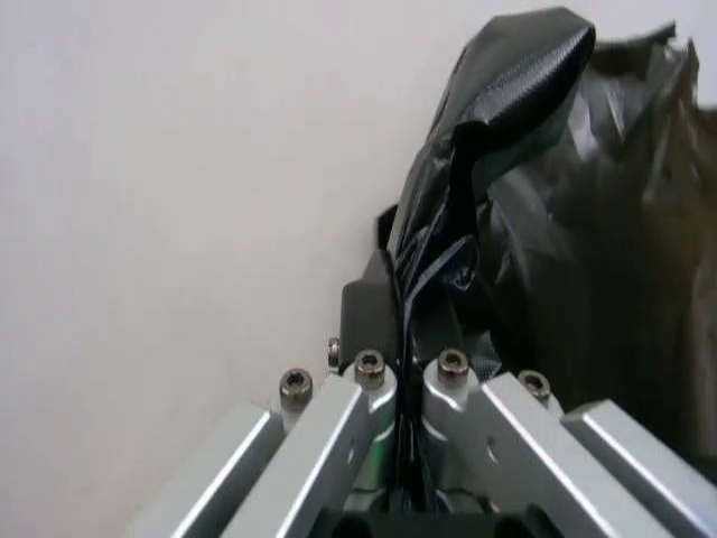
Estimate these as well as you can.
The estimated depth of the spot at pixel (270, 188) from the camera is 16.4 inches.
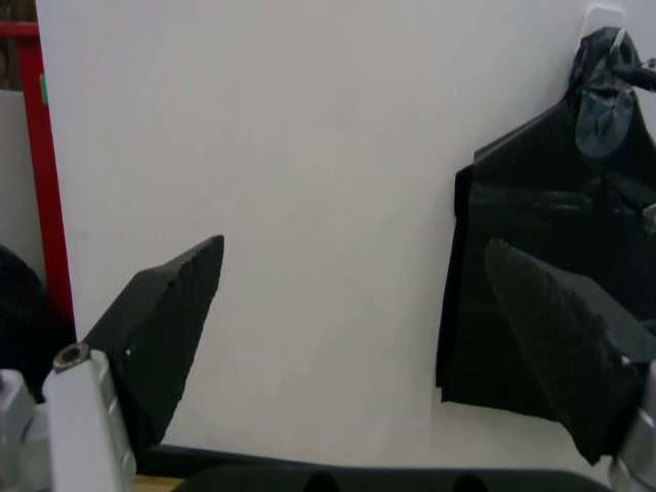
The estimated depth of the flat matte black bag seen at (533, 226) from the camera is 18.2 inches.
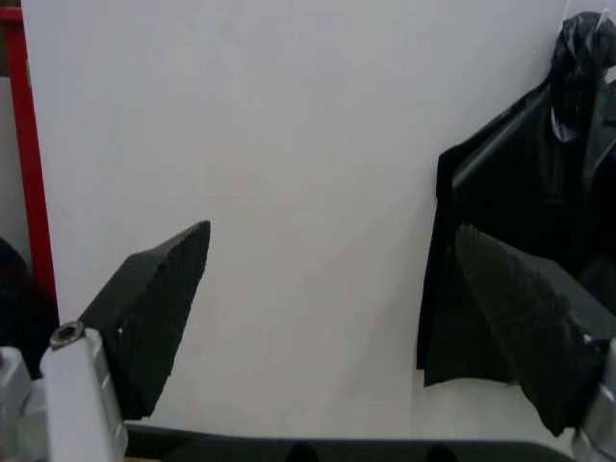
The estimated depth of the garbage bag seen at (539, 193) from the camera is 17.0 inches.
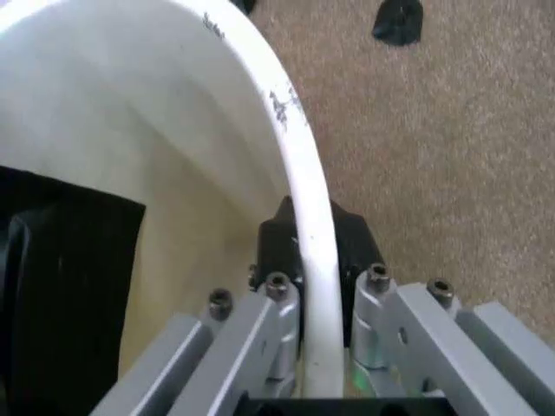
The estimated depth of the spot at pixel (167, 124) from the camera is 7.2 inches.
